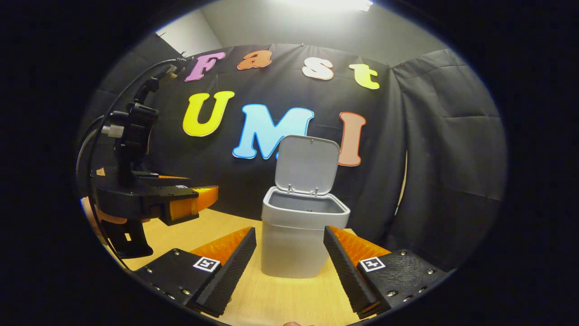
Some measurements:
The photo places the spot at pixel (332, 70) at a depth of 26.3 inches.
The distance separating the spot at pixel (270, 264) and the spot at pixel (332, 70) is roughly 42.7 inches.
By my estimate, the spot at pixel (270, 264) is 11.6 inches from the camera.
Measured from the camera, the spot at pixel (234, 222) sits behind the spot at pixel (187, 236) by 9.1 inches.
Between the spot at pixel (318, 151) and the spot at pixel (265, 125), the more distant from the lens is the spot at pixel (265, 125).
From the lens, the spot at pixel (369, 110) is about 26.3 inches away.
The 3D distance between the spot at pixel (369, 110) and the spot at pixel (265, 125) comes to 22.9 inches.
